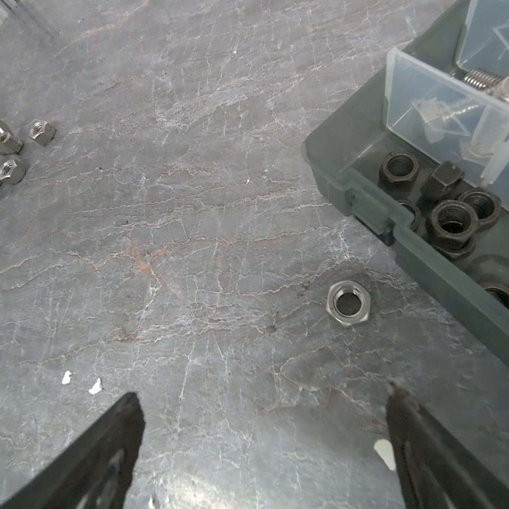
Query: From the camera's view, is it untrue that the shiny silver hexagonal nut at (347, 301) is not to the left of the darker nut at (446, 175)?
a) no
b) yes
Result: b
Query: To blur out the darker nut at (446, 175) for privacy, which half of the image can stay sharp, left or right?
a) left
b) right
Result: a
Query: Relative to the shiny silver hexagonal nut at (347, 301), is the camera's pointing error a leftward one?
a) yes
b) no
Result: a
